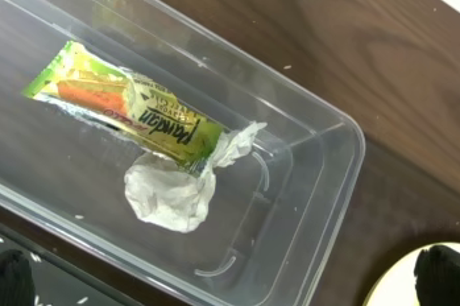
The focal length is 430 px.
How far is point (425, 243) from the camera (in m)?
0.363
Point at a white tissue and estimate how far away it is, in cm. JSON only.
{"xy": [168, 193], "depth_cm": 28.4}
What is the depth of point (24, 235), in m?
0.286
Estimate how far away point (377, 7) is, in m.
0.423
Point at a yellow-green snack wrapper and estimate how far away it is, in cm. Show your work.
Location: (103, 92)
Edge pixels: (48, 67), (215, 145)
Size in the image = √((215 - 48)² + (145 - 67)²) = 184 px
True size ≈ 13.2 cm
Depth = focal length · true size / size in the image = 430 · 13.2 / 184 = 30.8 cm
